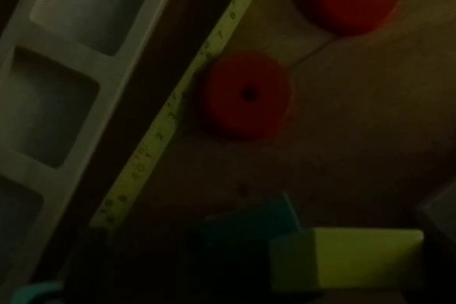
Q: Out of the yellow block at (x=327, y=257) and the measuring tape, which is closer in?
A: the yellow block
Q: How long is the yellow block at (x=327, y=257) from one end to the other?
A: 39 mm
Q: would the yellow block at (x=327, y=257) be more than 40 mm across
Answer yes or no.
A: no
